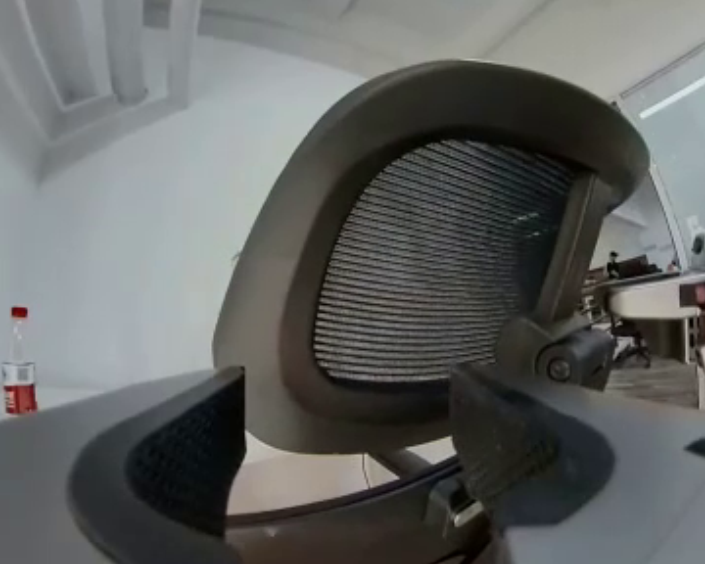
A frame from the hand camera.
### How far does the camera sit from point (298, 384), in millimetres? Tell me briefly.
It's roughly 130 mm from the lens.

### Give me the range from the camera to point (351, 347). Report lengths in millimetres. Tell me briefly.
About 142 mm.

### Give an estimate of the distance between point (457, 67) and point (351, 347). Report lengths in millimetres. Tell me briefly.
Estimated: 125 mm.

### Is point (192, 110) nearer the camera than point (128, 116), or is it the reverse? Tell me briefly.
That's point (128, 116).

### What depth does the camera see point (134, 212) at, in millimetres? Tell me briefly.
It's roughly 882 mm from the lens.

